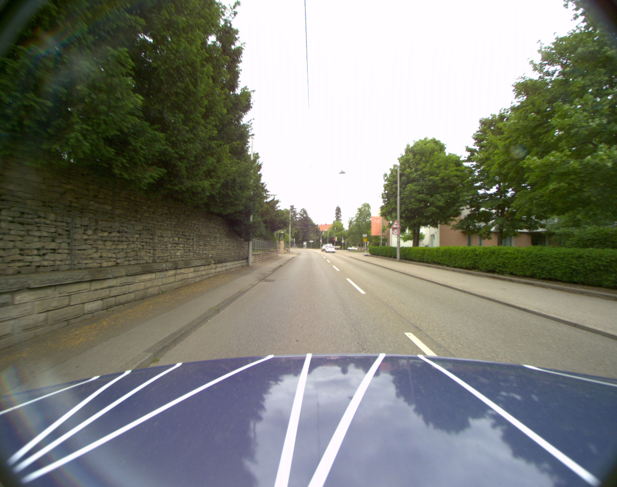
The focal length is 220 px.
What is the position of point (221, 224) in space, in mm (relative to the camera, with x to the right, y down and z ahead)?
(-4436, -1070, 10959)

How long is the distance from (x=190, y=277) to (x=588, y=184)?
13.0 meters

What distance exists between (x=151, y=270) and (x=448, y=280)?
11716 mm

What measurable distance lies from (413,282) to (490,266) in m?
3.86

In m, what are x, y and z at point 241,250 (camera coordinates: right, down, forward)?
(-4.20, 0.25, 13.25)

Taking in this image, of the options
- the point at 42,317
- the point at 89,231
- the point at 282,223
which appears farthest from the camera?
the point at 282,223

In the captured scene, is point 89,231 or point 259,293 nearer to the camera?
point 89,231

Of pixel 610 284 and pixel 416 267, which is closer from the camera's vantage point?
pixel 610 284

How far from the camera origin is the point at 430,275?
1206 centimetres

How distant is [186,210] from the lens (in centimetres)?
684

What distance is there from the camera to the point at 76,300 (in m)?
3.85

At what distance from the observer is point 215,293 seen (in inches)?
276

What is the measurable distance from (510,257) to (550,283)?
5.09ft

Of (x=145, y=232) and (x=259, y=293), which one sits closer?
(x=145, y=232)

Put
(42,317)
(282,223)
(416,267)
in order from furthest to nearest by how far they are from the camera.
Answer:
(282,223) → (416,267) → (42,317)

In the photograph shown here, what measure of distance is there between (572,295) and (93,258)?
12813mm

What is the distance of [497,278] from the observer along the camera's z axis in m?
9.96

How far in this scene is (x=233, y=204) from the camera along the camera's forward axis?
8062mm

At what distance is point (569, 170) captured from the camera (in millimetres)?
6458

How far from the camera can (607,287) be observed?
6.44 meters

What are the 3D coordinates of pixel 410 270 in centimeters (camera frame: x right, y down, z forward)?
(645, 160, 1393)

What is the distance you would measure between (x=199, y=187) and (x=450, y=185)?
1958 centimetres

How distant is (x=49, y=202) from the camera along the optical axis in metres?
3.75
